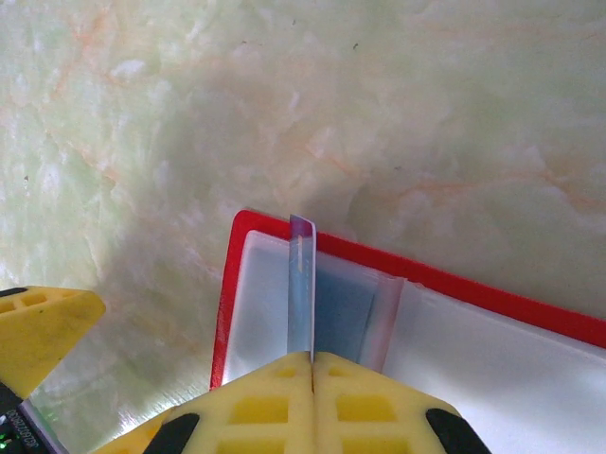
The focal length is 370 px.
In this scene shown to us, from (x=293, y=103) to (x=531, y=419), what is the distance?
0.124m

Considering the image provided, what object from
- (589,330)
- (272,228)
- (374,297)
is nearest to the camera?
(589,330)

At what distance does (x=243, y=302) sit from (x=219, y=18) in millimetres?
120

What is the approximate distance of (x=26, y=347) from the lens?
18.3 centimetres

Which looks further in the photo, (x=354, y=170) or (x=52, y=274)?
(x=52, y=274)

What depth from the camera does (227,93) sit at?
155 mm

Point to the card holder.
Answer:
(473,287)

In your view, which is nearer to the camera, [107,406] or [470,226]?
[470,226]

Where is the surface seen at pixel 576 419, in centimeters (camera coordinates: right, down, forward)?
(6.7, 4.8, 9.1)

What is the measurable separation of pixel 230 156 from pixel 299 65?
0.155ft

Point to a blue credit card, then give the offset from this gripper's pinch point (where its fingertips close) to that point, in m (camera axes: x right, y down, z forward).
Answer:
[301,274], offset (-0.003, -0.020, 0.035)

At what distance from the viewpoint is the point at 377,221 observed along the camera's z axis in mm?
123

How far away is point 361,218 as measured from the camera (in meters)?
0.126

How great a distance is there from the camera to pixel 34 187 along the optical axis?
0.265 m

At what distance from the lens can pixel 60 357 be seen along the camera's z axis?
0.196 meters

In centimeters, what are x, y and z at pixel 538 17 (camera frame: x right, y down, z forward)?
(6.1, -5.5, 9.5)

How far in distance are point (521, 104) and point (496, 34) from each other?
21 mm

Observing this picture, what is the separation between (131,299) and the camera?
0.678 ft

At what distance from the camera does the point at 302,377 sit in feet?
0.252
